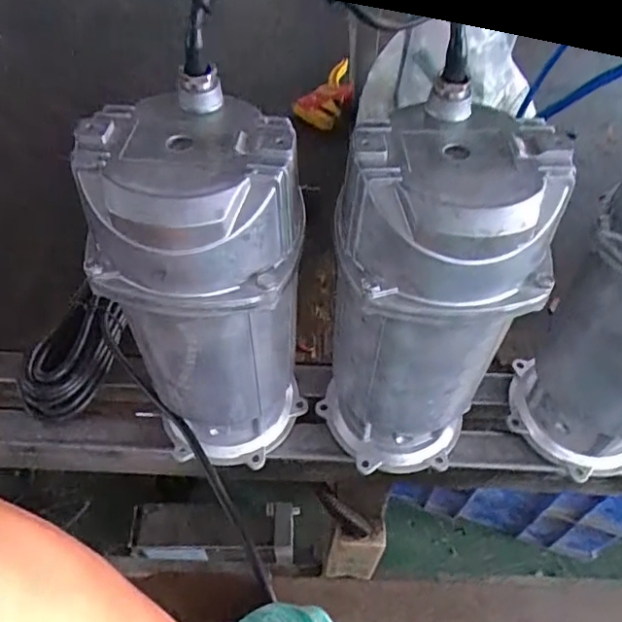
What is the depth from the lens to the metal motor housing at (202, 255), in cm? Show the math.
Edge pixels: (181, 86), (224, 464)
Actual span parallel to the image plane ≈ 27.9 cm
Span in the image = √((224 - 181)² + (464 - 86)²) = 380 px
Focal length ≈ 570 px
Distance from the camera = focal length · actual span / span in the image = 570 · 27.9 / 380 = 41.9 cm
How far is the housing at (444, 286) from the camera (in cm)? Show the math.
Edge pixels: (474, 105), (395, 473)
Actual span parallel to the image plane ≈ 27.7 cm
Span in the image = √((474 - 395)² + (473 - 105)²) = 376 px
Distance from the camera = focal length · actual span / span in the image = 570 · 27.7 / 376 = 42.0 cm
